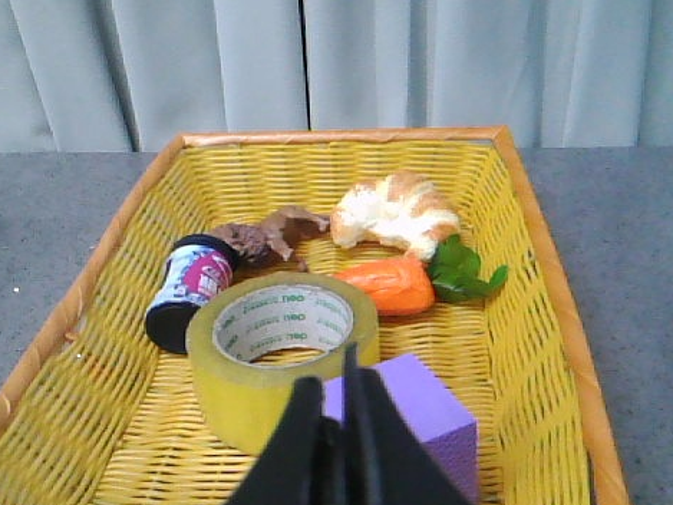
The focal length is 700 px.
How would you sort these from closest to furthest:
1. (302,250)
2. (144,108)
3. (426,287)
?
(426,287), (302,250), (144,108)

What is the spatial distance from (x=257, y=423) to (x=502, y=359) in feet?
0.49

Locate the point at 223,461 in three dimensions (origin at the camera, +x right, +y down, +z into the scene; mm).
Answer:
(-61, 113, 386)

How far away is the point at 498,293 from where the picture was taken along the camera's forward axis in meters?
0.47

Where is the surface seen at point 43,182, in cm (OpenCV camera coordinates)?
(-29.2, -7.0, 70.3)

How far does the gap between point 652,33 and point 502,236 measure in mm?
306

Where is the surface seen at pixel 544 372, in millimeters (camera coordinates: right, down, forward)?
(108, 62, 371)

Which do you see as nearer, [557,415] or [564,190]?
[557,415]

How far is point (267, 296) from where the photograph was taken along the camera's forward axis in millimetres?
441

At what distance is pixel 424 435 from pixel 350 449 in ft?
0.71

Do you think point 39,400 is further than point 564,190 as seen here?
No

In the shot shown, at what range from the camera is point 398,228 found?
52.2 centimetres

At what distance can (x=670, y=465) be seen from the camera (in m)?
0.38

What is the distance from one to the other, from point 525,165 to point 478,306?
0.821 ft

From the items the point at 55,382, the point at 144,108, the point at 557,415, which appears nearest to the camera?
the point at 557,415

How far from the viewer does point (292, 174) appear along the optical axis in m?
0.59

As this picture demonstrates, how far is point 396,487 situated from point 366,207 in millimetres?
458

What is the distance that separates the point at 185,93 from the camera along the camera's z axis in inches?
28.72

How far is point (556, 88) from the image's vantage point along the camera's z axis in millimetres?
696

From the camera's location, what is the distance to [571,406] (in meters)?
0.34

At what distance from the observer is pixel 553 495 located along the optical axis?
0.31 metres

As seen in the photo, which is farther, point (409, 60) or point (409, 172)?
point (409, 60)

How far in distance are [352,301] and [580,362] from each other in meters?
0.13
